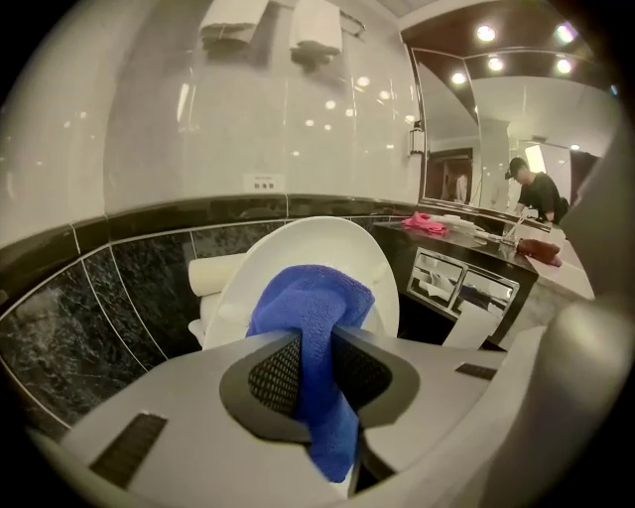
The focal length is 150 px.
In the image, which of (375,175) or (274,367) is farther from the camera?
(375,175)

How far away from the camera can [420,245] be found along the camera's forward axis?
0.417m

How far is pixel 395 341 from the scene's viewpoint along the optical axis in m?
0.069

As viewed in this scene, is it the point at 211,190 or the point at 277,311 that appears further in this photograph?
the point at 211,190

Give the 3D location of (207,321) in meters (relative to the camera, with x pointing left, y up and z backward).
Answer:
(0.212, -0.137, -0.248)

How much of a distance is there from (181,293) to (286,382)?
1.335 ft

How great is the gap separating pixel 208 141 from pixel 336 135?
344 millimetres

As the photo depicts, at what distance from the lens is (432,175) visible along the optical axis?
24.54 inches

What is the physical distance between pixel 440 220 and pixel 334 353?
71.4 centimetres

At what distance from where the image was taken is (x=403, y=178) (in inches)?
22.70

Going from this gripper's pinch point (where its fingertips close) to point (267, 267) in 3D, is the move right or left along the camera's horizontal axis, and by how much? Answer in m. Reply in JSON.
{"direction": "left", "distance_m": 0.073}

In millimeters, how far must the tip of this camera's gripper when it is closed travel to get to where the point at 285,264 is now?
121

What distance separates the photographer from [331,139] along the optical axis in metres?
0.376

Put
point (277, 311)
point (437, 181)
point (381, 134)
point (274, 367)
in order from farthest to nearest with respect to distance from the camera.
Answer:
point (437, 181) → point (381, 134) → point (277, 311) → point (274, 367)

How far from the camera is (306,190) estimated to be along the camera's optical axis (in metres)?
0.393

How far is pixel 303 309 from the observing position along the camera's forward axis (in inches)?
3.94

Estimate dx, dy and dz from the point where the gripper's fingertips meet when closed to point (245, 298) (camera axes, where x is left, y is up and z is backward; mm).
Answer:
(102, -8, -80)

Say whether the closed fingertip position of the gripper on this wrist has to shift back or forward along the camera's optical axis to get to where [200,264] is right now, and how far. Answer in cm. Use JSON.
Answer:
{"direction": "forward", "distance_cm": 16.7}

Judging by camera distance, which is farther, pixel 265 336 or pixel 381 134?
pixel 381 134

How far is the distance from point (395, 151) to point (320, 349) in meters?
0.721

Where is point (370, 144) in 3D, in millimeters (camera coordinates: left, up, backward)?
(-198, 384, -442)

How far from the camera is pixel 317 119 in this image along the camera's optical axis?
0.336 m

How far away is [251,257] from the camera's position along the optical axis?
0.617 ft

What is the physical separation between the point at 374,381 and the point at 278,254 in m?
0.181

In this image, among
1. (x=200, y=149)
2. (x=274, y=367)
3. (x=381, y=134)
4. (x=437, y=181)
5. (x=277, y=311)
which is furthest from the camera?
(x=437, y=181)

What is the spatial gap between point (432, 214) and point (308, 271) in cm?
86.6

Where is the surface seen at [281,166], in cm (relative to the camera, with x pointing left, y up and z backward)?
(8.2, 21.9, -34.1)
